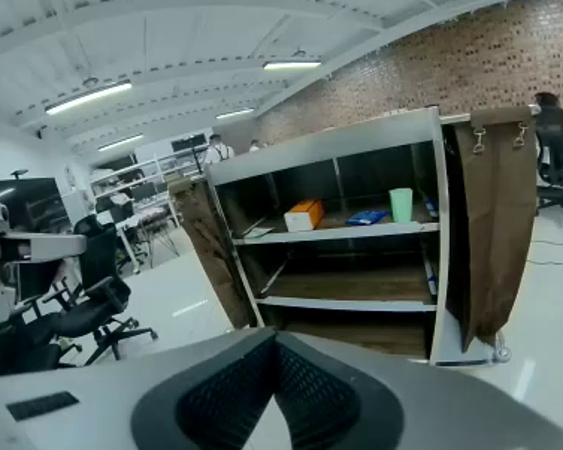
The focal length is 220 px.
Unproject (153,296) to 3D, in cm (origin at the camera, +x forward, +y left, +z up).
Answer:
(220.1, 139.1, -78.3)

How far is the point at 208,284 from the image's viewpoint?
2150 millimetres

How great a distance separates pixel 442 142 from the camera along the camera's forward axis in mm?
463

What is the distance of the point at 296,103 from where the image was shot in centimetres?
508.5

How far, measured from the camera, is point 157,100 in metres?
3.858

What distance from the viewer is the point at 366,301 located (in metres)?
0.778

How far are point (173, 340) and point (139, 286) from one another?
1499mm

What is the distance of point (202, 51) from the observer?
2752 mm

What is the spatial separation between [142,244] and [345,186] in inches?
158.52

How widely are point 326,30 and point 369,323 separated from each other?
4.044 m

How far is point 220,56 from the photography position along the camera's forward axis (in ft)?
10.078

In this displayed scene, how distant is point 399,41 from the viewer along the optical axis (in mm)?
2744

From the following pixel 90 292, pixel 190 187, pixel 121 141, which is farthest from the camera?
pixel 121 141

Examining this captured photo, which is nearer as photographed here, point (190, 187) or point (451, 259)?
point (451, 259)

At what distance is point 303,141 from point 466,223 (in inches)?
20.63

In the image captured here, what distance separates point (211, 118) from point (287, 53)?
2.478 meters

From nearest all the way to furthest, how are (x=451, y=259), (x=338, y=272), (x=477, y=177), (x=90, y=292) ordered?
(x=477, y=177)
(x=451, y=259)
(x=338, y=272)
(x=90, y=292)

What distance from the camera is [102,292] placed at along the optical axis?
1279 millimetres

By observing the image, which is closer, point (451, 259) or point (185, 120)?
point (451, 259)

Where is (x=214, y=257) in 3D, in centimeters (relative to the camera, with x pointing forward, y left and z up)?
(103.1, 31.6, -15.5)

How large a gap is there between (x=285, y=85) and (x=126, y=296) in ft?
17.107

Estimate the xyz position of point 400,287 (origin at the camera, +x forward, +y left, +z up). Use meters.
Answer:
(0.785, -0.454, -0.241)

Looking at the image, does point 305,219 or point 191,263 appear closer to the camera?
point 305,219
